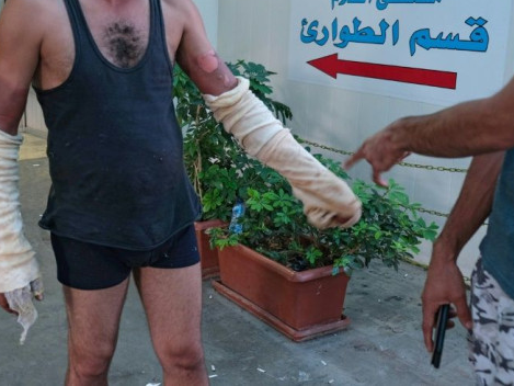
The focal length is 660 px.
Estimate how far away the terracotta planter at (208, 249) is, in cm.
369.2
